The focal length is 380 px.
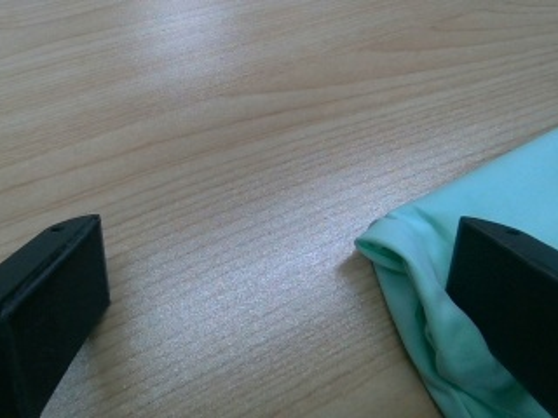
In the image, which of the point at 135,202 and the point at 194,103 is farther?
the point at 194,103

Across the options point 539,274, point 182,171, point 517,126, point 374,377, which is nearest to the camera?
point 539,274

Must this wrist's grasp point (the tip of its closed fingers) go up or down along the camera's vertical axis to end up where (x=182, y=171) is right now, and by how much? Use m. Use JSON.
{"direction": "up", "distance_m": 0.019}

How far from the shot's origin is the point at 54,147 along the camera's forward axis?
11.5cm

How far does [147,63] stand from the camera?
0.14 metres

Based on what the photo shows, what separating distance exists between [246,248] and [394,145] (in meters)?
0.06

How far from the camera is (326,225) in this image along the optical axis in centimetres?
11.1

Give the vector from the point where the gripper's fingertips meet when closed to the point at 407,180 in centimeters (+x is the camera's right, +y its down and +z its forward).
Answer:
(4.0, -1.6, 0.7)

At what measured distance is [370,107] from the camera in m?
0.14

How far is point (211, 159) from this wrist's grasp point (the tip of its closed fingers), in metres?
0.03

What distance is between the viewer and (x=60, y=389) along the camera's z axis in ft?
0.27

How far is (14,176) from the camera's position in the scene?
0.11 meters

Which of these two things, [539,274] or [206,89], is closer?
[539,274]

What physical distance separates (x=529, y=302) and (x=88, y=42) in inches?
6.19

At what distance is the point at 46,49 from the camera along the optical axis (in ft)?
0.44

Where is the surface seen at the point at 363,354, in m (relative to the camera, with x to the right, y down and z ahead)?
(0.021, 0.036, 0.095)

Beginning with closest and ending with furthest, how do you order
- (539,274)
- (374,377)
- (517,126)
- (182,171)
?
1. (539,274)
2. (374,377)
3. (182,171)
4. (517,126)

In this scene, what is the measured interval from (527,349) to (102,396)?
88mm

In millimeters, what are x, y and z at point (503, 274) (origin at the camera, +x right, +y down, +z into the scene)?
(42, 12, 76)

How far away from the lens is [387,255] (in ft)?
0.31

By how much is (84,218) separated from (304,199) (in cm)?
6.1

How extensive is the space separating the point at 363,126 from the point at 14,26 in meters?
0.14

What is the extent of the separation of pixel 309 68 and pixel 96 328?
112mm

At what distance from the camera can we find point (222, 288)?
3.91 inches

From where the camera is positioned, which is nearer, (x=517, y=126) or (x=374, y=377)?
(x=374, y=377)

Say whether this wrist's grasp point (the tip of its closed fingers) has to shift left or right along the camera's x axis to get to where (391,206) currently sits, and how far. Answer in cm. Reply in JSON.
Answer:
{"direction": "right", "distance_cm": 3.4}

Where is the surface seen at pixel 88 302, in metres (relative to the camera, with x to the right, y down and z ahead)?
(-0.039, 0.019, 0.075)
